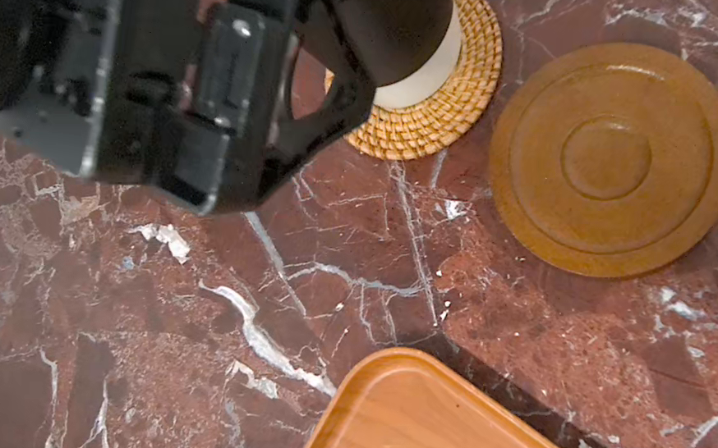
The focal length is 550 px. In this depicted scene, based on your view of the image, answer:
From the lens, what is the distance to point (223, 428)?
0.315 m

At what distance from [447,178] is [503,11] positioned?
0.313ft

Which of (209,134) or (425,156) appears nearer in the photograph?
(209,134)

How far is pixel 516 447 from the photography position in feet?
0.802

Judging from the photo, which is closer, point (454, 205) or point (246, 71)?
point (246, 71)

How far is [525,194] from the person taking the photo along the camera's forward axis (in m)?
0.266

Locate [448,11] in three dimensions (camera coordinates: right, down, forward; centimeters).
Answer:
(4.4, -9.6, 26.6)

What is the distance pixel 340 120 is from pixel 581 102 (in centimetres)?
14.2

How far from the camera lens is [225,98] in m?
0.137

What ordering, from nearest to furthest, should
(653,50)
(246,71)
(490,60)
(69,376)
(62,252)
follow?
(246,71), (653,50), (490,60), (69,376), (62,252)

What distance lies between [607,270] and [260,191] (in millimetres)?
167

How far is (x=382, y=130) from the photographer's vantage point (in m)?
0.313

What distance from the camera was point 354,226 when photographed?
0.313m

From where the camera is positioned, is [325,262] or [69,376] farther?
[69,376]

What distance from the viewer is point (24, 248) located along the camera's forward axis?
422 mm

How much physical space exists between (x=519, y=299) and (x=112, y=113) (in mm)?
197

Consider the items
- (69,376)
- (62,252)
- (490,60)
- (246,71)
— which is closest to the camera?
(246,71)

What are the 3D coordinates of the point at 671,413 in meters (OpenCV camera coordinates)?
(0.133, 0.076, 0.225)

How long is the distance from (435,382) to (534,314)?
57 mm

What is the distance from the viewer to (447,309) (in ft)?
0.912

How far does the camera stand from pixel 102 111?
12.9 centimetres

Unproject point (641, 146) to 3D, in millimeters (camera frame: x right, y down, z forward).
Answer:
(133, -34, 250)

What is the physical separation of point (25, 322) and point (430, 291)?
29.2 centimetres
